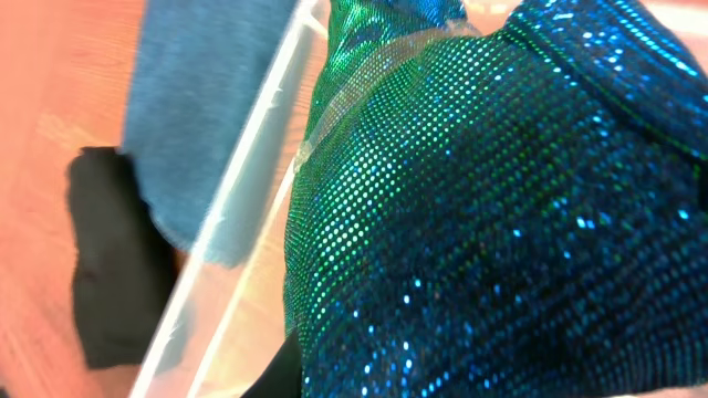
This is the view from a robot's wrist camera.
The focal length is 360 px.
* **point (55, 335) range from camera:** 511 millimetres
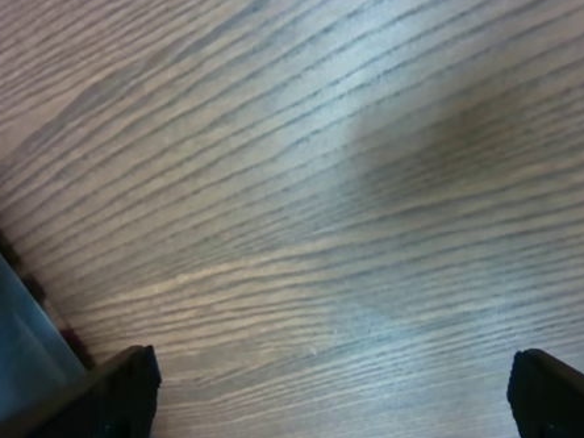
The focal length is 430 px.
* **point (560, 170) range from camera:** 192 millimetres
